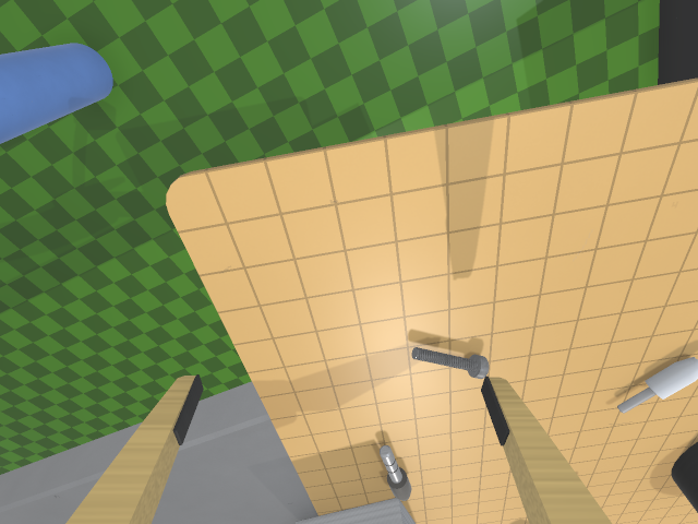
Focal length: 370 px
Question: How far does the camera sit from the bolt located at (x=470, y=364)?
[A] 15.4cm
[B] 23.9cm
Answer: [A] 15.4cm

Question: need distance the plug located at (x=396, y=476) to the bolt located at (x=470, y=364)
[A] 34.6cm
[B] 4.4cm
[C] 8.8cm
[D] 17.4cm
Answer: [C] 8.8cm

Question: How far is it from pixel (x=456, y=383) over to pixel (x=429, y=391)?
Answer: 1.3cm

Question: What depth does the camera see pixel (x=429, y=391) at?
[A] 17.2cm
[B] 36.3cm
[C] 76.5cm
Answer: [A] 17.2cm

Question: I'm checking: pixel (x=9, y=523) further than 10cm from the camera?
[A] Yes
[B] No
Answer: [A] Yes

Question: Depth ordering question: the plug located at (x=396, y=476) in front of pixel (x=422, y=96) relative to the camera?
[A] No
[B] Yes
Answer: [B] Yes

